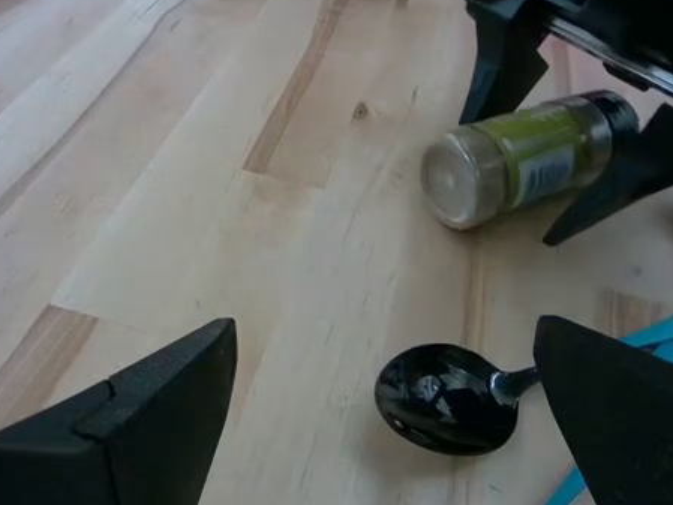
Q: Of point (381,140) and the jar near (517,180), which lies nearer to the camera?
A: The jar near (517,180).
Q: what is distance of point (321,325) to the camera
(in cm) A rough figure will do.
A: 20 cm.
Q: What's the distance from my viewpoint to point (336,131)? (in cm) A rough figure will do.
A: 27 cm.
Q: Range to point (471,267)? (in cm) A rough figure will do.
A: 22 cm.
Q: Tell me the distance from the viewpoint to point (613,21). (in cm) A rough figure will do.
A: 20 cm.
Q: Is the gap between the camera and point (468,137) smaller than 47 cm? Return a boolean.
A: True
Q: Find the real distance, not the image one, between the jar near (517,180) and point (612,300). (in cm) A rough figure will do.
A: 7 cm.
